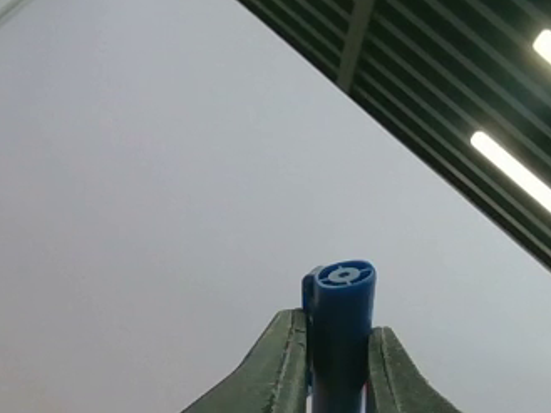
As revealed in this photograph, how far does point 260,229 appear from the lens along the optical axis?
0.886m

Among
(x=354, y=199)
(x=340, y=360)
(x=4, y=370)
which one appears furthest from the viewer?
(x=354, y=199)

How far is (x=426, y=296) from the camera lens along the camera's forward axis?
2.844 feet

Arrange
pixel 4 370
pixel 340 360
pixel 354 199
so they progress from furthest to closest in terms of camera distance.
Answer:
pixel 354 199 > pixel 4 370 > pixel 340 360

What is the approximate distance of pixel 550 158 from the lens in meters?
2.324

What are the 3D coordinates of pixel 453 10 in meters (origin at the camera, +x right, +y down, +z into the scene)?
(0.547, -0.599, 2.208)

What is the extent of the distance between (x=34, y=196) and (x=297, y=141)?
32.4 cm

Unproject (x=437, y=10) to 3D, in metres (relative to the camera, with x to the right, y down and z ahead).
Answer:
(0.513, -0.613, 2.263)

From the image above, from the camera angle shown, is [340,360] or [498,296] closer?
[340,360]

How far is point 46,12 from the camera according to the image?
0.963 metres

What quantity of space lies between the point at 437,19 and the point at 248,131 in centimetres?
156.5

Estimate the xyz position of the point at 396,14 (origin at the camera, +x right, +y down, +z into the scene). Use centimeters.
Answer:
(41.3, -65.1, 246.1)

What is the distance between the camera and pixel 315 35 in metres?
2.921

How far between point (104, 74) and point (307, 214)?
0.312m

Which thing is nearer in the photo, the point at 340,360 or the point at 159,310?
the point at 340,360

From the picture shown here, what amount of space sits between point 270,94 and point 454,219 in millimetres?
284

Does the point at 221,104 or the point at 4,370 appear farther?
the point at 221,104

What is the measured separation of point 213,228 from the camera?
2.907 ft

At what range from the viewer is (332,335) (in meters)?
0.133

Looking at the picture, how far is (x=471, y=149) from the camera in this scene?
262.9 centimetres

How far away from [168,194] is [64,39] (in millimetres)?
247

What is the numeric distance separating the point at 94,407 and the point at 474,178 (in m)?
2.161

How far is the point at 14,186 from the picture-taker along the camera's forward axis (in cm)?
89.5
